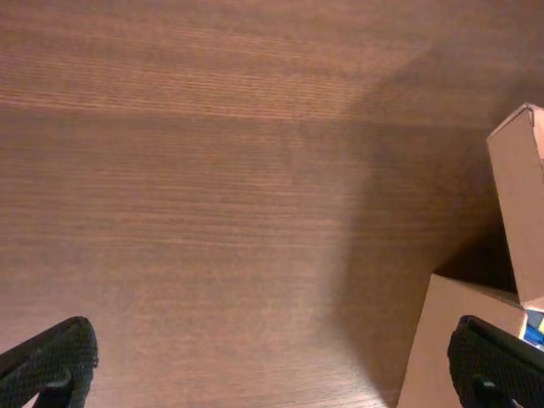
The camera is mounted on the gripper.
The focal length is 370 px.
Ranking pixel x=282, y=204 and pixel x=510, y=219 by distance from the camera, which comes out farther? Pixel x=282, y=204 is more distant.
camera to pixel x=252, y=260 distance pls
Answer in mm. Roughly 303 mm from the viewpoint.
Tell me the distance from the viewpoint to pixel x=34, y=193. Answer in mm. About 279 mm from the camera.
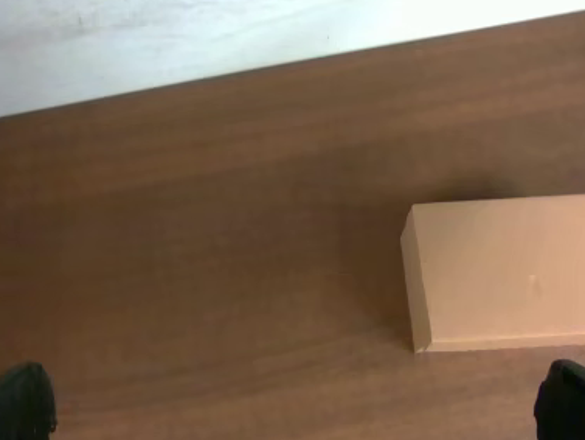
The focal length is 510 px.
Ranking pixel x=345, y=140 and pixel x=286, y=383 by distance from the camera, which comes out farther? Pixel x=345, y=140 is more distant.
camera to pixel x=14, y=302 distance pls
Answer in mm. Roughly 598 mm from the viewpoint.
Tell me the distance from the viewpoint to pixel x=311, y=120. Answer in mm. About 667 mm from the camera.
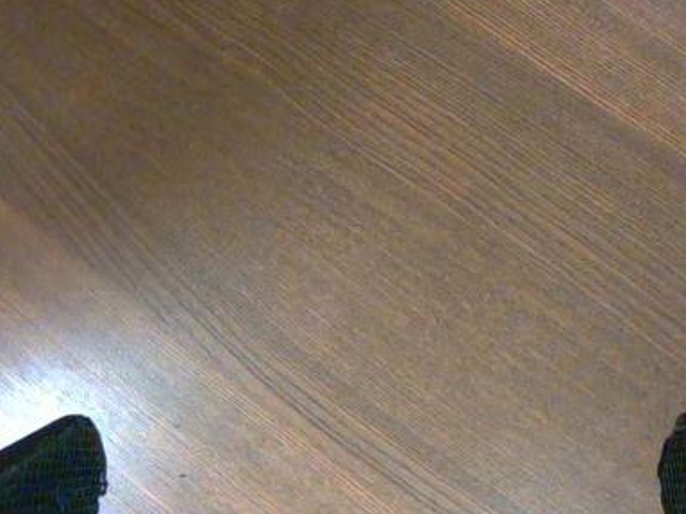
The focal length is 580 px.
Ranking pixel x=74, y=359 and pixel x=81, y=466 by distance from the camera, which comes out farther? Pixel x=74, y=359 is more distant.
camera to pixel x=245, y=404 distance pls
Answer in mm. Roughly 388 mm from the viewpoint.
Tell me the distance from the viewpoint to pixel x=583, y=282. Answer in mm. About 343 mm from the camera.
